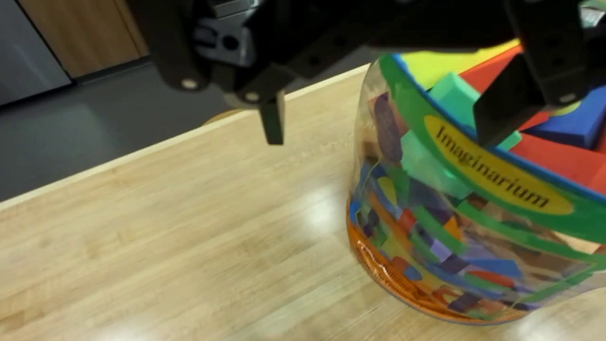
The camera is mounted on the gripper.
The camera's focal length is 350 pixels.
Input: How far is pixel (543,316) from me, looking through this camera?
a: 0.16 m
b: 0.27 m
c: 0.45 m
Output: b
